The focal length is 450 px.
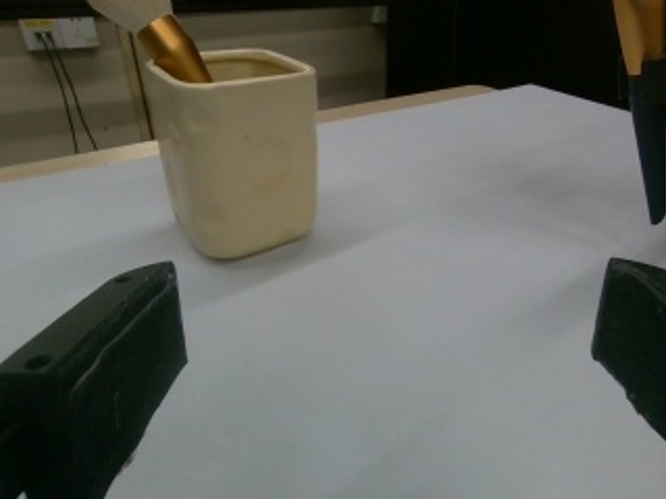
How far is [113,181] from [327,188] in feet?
0.58

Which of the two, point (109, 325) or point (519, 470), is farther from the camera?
point (519, 470)

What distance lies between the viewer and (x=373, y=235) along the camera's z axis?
1.029 ft

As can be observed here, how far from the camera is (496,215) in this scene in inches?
13.43

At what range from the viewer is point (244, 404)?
197 mm

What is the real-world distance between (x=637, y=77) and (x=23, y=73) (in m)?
1.41

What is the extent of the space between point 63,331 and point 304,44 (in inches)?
69.80

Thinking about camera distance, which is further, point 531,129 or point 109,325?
point 531,129

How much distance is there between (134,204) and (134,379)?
0.993 ft

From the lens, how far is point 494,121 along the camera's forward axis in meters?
0.53

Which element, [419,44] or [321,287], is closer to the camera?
[321,287]

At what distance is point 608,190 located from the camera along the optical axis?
0.38m

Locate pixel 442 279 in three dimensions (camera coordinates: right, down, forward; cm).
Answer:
(6.7, 1.8, 27.4)

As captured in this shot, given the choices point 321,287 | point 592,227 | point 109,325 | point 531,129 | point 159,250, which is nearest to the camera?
point 109,325

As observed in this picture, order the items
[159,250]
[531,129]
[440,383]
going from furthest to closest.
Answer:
[531,129] → [159,250] → [440,383]

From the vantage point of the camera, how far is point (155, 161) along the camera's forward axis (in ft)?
1.36

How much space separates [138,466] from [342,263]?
15.8 cm

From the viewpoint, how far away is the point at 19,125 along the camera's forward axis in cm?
123.7

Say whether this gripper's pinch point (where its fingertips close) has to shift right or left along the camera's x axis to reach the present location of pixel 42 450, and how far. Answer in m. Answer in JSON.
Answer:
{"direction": "left", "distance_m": 0.049}

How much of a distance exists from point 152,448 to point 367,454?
85 mm

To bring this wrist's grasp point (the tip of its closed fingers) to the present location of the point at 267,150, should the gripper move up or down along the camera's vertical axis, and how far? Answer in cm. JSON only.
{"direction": "up", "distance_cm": 6.3}

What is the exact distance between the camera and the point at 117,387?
0.221 ft

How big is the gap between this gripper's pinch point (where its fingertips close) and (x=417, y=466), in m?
0.10

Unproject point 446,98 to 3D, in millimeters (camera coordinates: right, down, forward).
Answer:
(172, -229, 679)

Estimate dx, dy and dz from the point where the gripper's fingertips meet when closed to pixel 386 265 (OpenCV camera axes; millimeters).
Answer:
(21, 2, 173)

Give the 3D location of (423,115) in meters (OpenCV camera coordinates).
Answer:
(0.109, -0.161, 0.540)

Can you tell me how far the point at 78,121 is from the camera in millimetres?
1318
